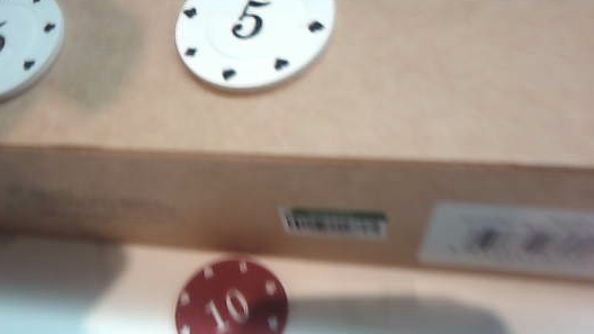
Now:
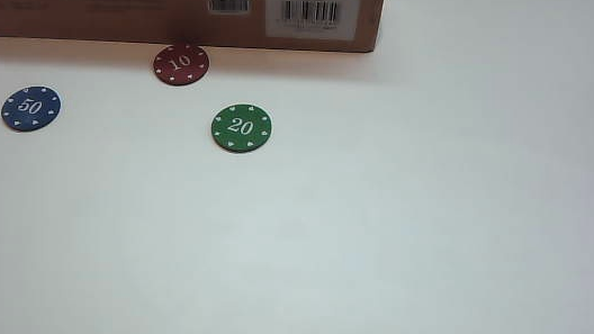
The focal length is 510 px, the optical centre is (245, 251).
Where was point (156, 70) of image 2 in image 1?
[182, 329]
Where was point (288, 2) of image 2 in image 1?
[489, 232]
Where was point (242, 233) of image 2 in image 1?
out of view
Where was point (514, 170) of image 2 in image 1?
out of view
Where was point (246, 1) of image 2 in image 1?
[379, 225]
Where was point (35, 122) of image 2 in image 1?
out of view
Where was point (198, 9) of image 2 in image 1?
[262, 225]
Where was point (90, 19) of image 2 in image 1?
[46, 222]
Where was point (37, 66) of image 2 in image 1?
out of view
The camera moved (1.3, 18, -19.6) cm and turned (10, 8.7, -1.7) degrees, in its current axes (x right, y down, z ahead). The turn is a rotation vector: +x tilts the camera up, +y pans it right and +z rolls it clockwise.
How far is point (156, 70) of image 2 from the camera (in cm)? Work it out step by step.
In image 1: (182, 329)
Lens distortion: small
Without the rotation = (182, 329) rotated by (-10, -8.7, 1.7) degrees = (92, 425)
Parallax in y = 425 - 70 = 355 px
Pixels from centre = 425 - 251 = 174 px
Depth = (focal length * move down - pixels from centre * move ahead) / parallax = (510 * 18 - 174 * (-19.6)) / 355 = (9180 - (-3410.4)) / 355 = 12590.4 / 355 = 35.5 cm
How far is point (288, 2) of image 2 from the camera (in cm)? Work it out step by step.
In image 1: (489, 232)
Lens distortion: small
Without the rotation = (489, 232) rotated by (-10, -8.7, 1.7) degrees = (400, 326)
Parallax in y = 326 - 2 = 324 px
Pixels from centre = 326 - 251 = 75 px
Depth = (focal length * move down - pixels from centre * move ahead) / parallax = (510 * 18 - 75 * (-19.6)) / 324 = (9180 - (-1470)) / 324 = 10650 / 324 = 32.9 cm
